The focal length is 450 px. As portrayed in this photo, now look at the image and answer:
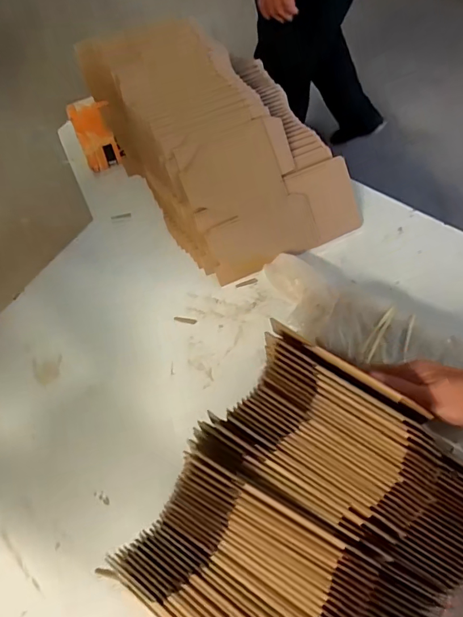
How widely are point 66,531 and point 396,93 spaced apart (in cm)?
186.2

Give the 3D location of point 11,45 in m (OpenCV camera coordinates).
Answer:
(-0.925, -1.106, 1.901)

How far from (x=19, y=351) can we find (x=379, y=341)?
1.595ft

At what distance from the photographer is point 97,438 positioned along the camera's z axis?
0.590m

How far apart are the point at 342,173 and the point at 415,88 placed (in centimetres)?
131.6

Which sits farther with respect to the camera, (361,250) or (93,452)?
(361,250)

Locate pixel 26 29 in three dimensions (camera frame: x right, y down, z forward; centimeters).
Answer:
(-86.5, -117.9, 191.6)

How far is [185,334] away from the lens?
0.641 metres

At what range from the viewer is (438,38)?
64.65 inches

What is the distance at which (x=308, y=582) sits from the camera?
0.326 meters

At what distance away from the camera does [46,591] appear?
507 millimetres

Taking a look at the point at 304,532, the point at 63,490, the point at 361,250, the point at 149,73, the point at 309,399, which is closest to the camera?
the point at 304,532

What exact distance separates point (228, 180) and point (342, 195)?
0.187 metres

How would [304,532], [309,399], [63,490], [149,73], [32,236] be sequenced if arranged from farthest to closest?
[32,236]
[149,73]
[63,490]
[309,399]
[304,532]

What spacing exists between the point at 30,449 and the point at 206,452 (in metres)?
0.329

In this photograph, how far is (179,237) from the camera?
704 millimetres

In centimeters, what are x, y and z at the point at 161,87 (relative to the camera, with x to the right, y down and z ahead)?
(-9.5, -30.2, 61.7)

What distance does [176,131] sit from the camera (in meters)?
0.611

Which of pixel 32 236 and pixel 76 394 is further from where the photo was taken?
pixel 32 236

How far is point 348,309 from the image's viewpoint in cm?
58.6

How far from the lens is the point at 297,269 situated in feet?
2.144

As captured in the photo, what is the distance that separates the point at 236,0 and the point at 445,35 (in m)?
0.803

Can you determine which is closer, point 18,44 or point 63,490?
point 63,490
